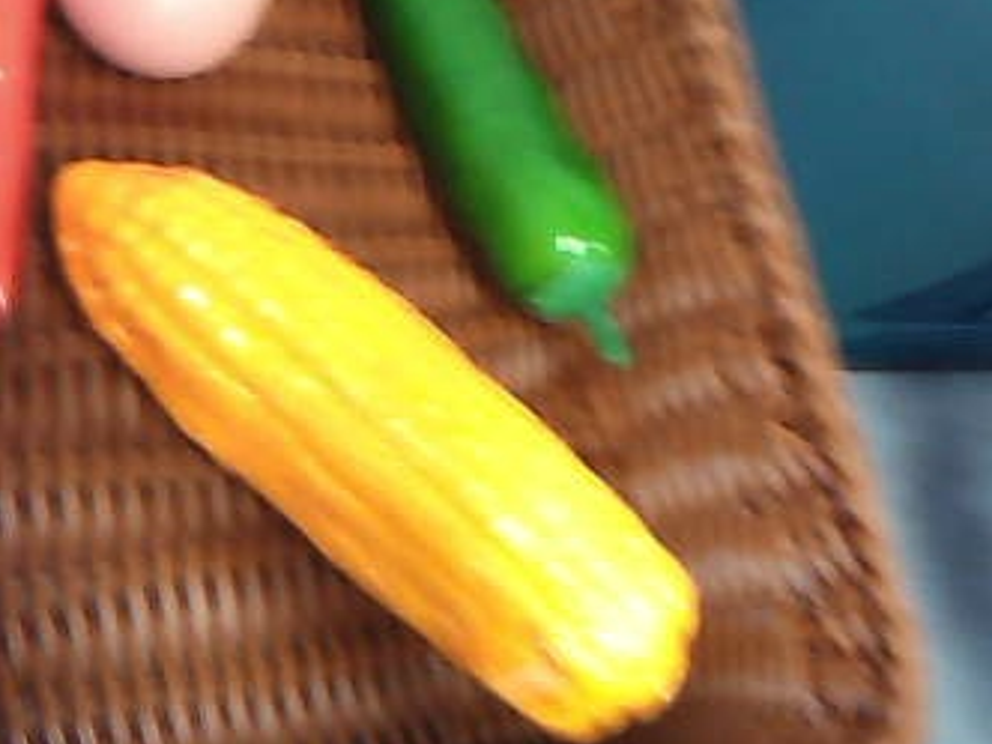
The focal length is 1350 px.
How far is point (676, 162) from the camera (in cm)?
30.6
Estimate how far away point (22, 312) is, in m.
0.256
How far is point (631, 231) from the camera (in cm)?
30.9
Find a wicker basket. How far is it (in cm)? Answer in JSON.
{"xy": [46, 649], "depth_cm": 24.1}
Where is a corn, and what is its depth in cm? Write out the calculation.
Pixel: (318, 386)
Edge pixels: (68, 167), (673, 697)
Apparent span = sqrt((673 - 68)**2 + (697 - 167)**2) = 804 px
Real span ~ 14.3 cm
Distance = focal length * real span / apparent span = 1350 * 14.3 / 804 = 24.0 cm
